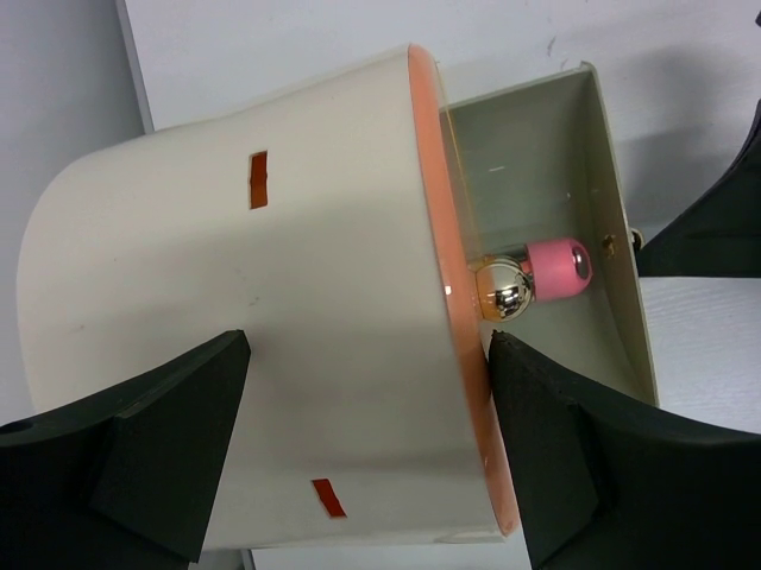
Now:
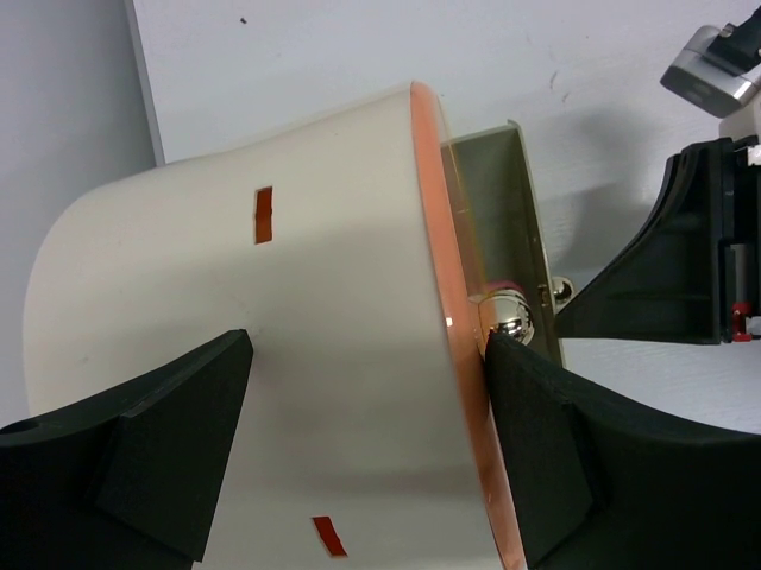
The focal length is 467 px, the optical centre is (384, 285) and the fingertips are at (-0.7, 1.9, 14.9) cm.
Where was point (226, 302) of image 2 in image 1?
[224, 275]
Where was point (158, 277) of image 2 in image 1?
[153, 248]
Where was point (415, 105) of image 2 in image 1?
[413, 69]
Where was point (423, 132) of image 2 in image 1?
[422, 97]
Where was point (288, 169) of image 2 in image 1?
[283, 134]
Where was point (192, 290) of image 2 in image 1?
[187, 262]
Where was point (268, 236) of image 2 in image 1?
[263, 201]
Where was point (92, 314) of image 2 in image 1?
[86, 288]
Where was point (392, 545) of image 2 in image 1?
[390, 511]
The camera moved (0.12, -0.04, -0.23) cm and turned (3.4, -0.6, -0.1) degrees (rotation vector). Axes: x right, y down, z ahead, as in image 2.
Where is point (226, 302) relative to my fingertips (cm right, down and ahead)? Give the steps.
Match in image 1: (224, 275)
Lens distortion: small
Without the rotation = (224, 275) rotated by (-3.4, 0.6, 0.1) degrees = (229, 302)
Shift in x = 229 - 226 = 3 px, too small to triangulate
Depth by eye: about 15.2 cm
Right of the camera = (x - centre x) * depth / focal length = (226 - 384) * 15.2 / 467 = -5.1 cm
Down from the camera = (y - centre y) * depth / focal length = (302 - 285) * 15.2 / 467 = 0.6 cm
From the fingertips = (right, down, depth) - fingertips = (-5.1, 0.6, 15.2) - (-0.7, 1.9, 14.9) = (-4.4, -1.3, 0.3) cm
Between the fingers? maybe
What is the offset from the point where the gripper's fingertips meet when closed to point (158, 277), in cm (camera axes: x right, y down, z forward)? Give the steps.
Match in image 1: (153, 248)
Lens distortion: small
Without the rotation = (153, 248) rotated by (-3.4, 0.6, 0.1) degrees = (160, 276)
Shift in x = 160 - 158 = 2 px, too small to triangulate
Depth by eye: about 16.1 cm
Right of the camera = (x - centre x) * depth / focal length = (158 - 384) * 16.1 / 467 = -7.8 cm
Down from the camera = (y - centre y) * depth / focal length = (277 - 285) * 16.1 / 467 = -0.3 cm
From the fingertips = (right, down, depth) - fingertips = (-7.8, -0.3, 16.1) - (-0.7, 1.9, 14.9) = (-7.1, -2.2, 1.2) cm
Between the fingers? no
